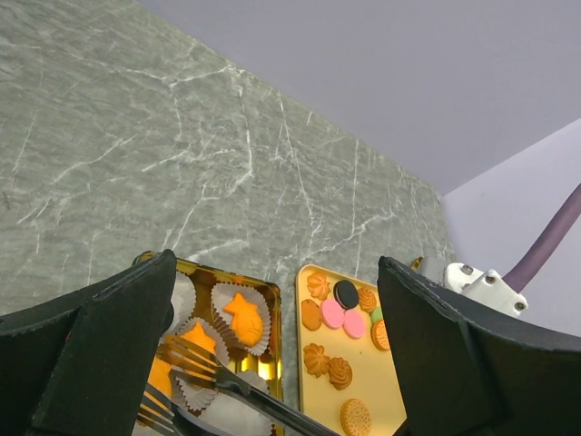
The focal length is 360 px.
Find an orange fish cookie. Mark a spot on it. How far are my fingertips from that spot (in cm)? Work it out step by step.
Where the fingertips would meet: pixel (275, 262), depth ≈ 14.9 cm
Orange fish cookie: pixel (247, 322), depth ≈ 41.6 cm
Ahead = object depth - fingertip depth = 41.6 - 14.9 = 26.7 cm
Right of the fingertips ≈ -4.3 cm
Down from the fingertips ≈ 10.1 cm
Straight-line distance = √(ahead² + right² + down²) = √(26.7² + (-4.3)² + 10.1²) = 28.9 cm
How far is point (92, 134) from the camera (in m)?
0.427
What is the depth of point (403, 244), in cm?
77.4
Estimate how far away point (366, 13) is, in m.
0.625
